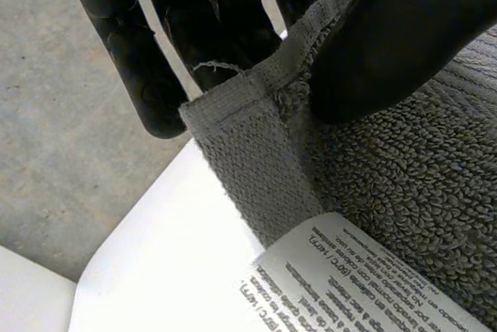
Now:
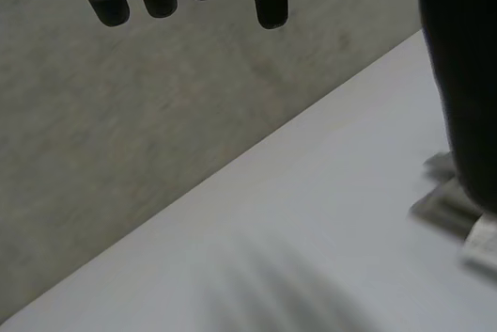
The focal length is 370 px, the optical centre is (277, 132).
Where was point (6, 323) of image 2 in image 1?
[97, 252]
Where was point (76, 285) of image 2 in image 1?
[156, 198]
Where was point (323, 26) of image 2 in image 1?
out of view
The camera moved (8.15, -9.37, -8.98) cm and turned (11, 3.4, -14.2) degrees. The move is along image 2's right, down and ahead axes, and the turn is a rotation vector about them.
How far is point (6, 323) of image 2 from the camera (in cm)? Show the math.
Same point in image 1: (97, 252)
Lens distortion: small
Without the rotation = (97, 252) rotated by (-11, -3.4, 14.2) degrees = (18, 284)
Shift in y = 284 - 323 = -39 px
Pixels from centre = 284 - 132 = 152 px
Depth = (focal length * move down - pixels from centre * move ahead) / shift = (370 * (-9.37) - 152 * (-8.98)) / (-39) = (-3466.9 - (-1364.96)) / (-39) = -2101.94 / (-39) = 53.9 cm
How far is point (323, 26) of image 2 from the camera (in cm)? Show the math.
Same point in image 1: out of view, so can't triangulate
Depth by eye: about 71.3 cm
